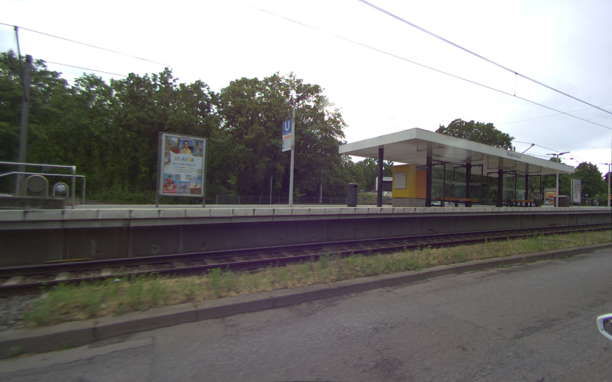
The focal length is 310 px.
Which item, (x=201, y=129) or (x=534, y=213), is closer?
(x=534, y=213)

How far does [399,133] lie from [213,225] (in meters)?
8.43

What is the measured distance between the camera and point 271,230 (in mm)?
9697

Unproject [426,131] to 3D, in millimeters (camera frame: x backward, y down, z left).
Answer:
(-12854, -2435, -4827)

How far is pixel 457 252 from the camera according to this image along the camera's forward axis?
23.4 ft

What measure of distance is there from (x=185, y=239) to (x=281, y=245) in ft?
9.26

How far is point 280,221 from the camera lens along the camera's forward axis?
391 inches

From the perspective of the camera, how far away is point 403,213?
12.0 meters

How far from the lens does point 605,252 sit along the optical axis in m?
8.85

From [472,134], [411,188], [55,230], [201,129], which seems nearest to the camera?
[55,230]

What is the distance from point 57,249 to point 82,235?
0.52 metres

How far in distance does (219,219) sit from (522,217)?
17.6 m

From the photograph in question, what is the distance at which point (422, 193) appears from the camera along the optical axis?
15.9 meters

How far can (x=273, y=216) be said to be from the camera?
29.7 ft

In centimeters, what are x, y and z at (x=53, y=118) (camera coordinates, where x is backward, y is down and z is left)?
(-2764, -637, 2245)

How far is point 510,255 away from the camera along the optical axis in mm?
7434

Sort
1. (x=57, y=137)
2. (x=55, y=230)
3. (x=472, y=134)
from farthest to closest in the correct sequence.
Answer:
(x=472, y=134), (x=57, y=137), (x=55, y=230)

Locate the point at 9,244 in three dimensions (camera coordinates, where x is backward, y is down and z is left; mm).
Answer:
(-6541, 1023, 6239)

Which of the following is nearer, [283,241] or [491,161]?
[283,241]

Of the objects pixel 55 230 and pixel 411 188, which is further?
pixel 411 188

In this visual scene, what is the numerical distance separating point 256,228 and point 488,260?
6.12 meters

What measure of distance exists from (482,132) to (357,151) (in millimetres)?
47926

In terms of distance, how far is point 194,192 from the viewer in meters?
10.2
